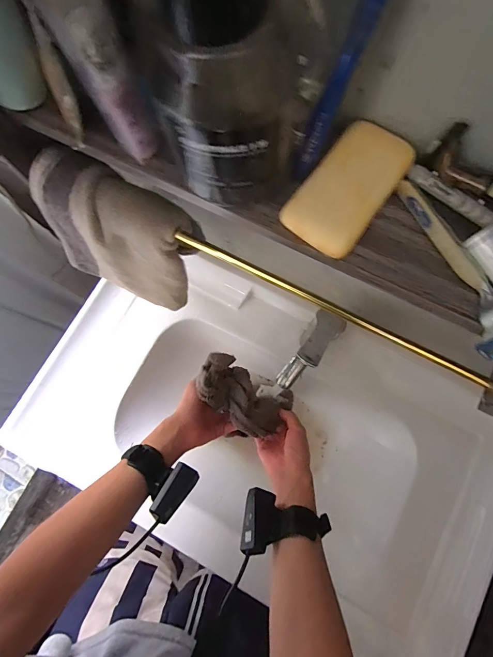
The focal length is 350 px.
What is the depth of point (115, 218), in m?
0.376
